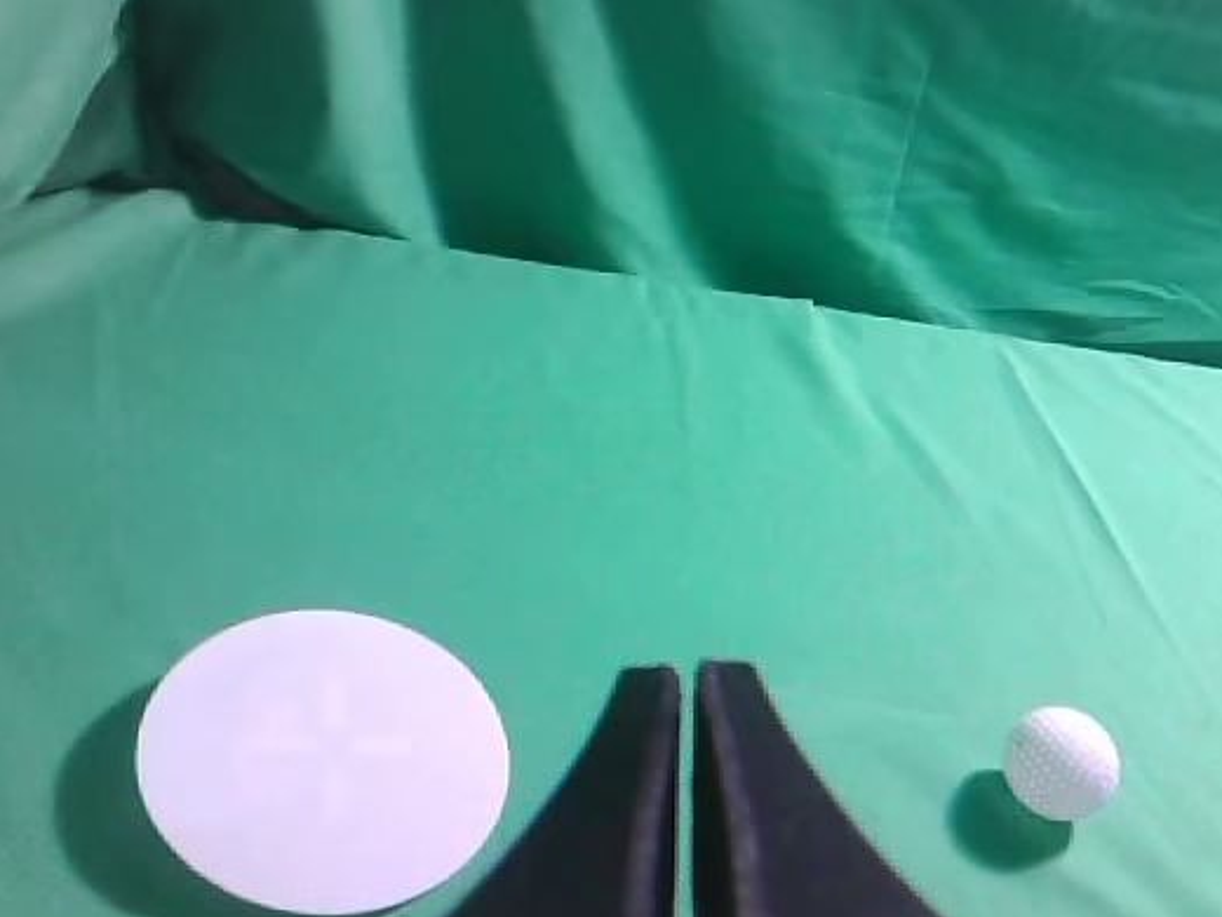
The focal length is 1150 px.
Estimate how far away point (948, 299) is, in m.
0.809
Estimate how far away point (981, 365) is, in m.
0.745
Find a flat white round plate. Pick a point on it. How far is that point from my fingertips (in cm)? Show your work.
Where the fingertips would meet: pixel (696, 751), depth ~ 12.0 cm
Flat white round plate: pixel (323, 762), depth ~ 37.6 cm
Ahead = object depth - fingertip depth = 37.6 - 12.0 = 25.6 cm
Right of the fingertips ~ -11.6 cm
Down from the fingertips ~ 7.0 cm
Total distance = sqrt(ahead**2 + right**2 + down**2) = sqrt(25.6**2 + (-11.6)**2 + 7.0**2) = 29.0 cm
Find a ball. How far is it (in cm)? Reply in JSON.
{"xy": [1065, 762], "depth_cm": 40.6}
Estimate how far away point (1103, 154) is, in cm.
75.4
